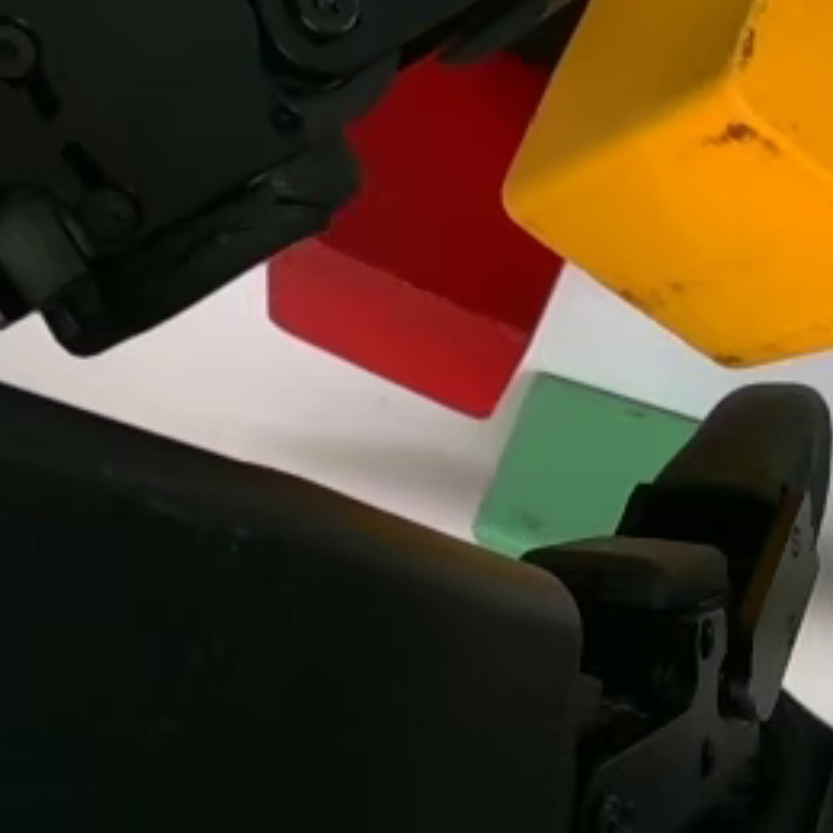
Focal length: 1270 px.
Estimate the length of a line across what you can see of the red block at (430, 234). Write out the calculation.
True size: about 5.9 cm
Opposite edges: (369, 370), (511, 58)
Size in pixels = sqrt((511 - 369)^2 + (370 - 58)^2) = 343 px
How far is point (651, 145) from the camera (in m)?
0.143
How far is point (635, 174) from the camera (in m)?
0.149
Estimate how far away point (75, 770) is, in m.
0.060
